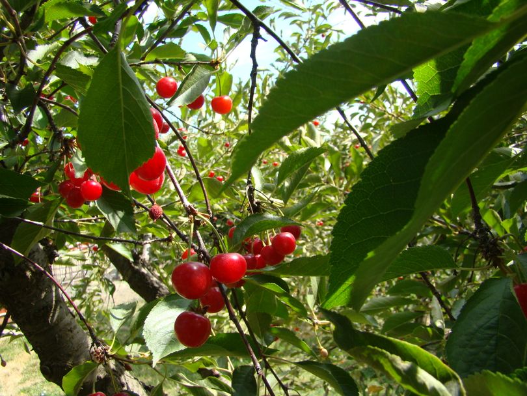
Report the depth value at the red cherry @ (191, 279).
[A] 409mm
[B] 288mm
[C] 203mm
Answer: [B]
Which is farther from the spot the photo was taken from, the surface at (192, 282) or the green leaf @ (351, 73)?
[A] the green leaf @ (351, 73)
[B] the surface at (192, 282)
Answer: [B]
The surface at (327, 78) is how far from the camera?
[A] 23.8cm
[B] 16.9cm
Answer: [B]
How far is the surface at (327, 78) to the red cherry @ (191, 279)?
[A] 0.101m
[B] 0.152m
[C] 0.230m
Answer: [B]
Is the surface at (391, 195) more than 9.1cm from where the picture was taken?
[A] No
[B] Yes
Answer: [B]
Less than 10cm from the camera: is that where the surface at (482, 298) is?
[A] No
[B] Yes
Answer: [A]
